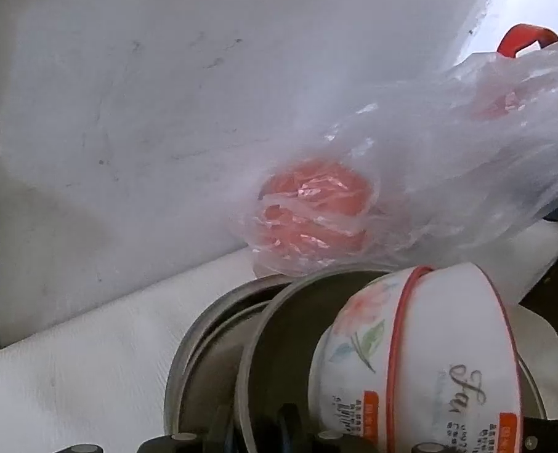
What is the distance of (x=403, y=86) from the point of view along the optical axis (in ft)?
0.775

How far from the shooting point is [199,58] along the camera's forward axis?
177mm

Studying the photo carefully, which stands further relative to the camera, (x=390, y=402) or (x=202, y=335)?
(x=202, y=335)

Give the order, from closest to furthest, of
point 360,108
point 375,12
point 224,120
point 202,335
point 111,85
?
1. point 111,85
2. point 202,335
3. point 224,120
4. point 375,12
5. point 360,108

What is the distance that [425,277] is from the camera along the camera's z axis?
0.446ft

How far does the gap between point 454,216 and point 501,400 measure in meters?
0.111

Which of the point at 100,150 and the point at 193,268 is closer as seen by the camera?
the point at 100,150

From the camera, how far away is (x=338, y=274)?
0.177m

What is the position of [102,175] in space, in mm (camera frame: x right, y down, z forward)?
(-72, -23, 180)

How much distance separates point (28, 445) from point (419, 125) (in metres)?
0.228

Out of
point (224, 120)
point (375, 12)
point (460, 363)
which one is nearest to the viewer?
point (460, 363)

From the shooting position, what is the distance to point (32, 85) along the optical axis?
13.2cm

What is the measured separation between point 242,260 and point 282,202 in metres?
0.046

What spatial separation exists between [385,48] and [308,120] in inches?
2.69

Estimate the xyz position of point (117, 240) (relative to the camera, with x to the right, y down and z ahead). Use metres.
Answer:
(-0.077, 0.005, 0.211)

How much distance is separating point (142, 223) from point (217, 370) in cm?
8.2

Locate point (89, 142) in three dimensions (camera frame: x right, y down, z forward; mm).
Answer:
(-72, -34, 165)

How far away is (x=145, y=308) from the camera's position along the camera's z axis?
228 mm

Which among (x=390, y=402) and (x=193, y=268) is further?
(x=193, y=268)

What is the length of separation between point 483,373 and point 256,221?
6.85 inches

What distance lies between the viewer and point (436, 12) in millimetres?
272

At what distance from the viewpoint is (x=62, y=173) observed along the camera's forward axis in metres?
0.164

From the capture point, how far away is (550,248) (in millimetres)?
251
